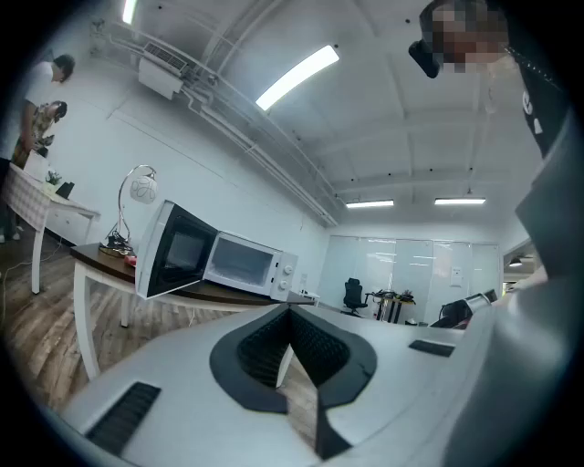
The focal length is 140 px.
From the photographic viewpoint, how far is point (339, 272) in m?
4.08

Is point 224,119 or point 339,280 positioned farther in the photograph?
point 339,280

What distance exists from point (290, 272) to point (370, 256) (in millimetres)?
3847

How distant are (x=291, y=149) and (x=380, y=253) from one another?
3.68m

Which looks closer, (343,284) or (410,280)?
(410,280)

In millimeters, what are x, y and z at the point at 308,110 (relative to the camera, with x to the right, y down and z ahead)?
(341, -2454, 2206)

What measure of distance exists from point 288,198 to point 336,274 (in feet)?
8.96

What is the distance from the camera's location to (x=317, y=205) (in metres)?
3.83

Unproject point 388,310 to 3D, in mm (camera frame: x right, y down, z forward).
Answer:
(2280, 1835, 2615)

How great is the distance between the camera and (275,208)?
342.5 cm

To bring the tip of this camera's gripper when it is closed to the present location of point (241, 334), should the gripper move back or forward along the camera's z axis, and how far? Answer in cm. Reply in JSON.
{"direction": "back", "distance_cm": 5.1}

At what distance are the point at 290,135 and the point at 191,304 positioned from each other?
3549mm

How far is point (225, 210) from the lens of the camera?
8.333 feet

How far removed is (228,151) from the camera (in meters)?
2.47

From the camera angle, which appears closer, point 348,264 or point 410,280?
point 410,280

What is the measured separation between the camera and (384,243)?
11.670ft

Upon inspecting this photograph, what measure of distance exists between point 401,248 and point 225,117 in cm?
520.8

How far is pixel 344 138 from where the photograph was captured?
102.18 inches

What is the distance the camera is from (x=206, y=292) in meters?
0.46

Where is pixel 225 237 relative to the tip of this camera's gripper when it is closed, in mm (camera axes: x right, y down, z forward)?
(-318, -33, 501)

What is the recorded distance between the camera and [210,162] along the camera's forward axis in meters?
2.24

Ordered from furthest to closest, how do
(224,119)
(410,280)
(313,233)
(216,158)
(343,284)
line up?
(313,233)
(343,284)
(410,280)
(216,158)
(224,119)

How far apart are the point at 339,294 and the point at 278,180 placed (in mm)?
3629

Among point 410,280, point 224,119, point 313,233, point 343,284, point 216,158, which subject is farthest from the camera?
point 313,233

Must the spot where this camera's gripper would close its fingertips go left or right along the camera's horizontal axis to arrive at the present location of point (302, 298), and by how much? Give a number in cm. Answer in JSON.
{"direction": "right", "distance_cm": 6.3}

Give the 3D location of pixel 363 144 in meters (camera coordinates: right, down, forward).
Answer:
(1.601, -1.985, 2.558)

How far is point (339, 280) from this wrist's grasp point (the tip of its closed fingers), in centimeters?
436.7
